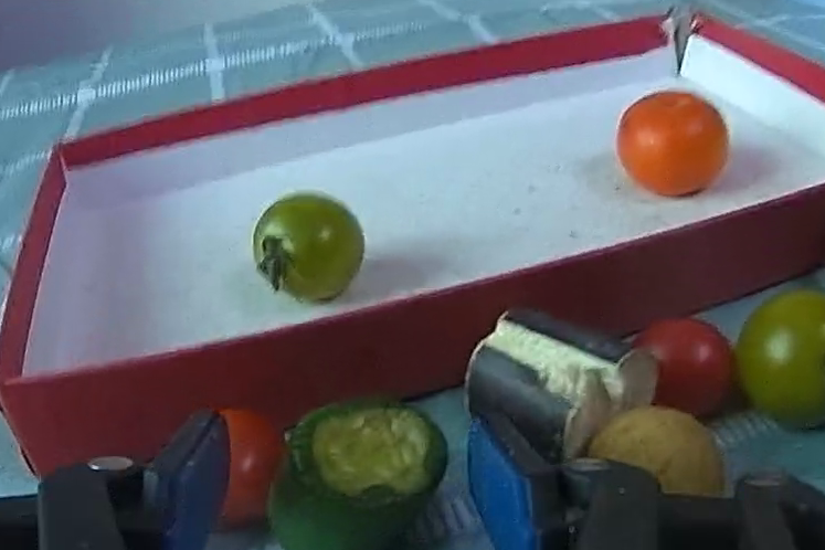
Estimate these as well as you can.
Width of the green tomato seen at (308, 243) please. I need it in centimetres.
3.5
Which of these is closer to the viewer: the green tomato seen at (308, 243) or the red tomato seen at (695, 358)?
red tomato
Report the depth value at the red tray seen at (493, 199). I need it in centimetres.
31.1
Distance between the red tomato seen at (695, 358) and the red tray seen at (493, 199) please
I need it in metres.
0.137
